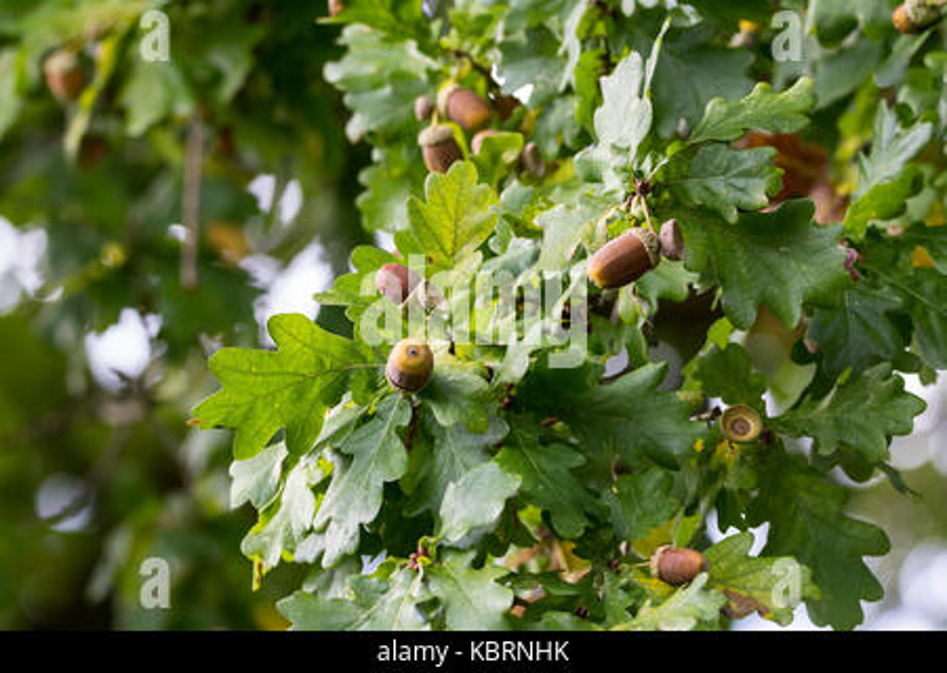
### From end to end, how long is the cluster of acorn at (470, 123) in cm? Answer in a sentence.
The longest visible dimension of the cluster of acorn at (470, 123) is 5.2 centimeters.

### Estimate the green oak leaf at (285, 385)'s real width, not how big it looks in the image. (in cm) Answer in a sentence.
The physical width of the green oak leaf at (285, 385) comes out to 6.2 centimeters.

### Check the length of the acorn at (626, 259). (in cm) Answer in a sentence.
The longest measurement of the acorn at (626, 259) is around 2.6 centimeters.

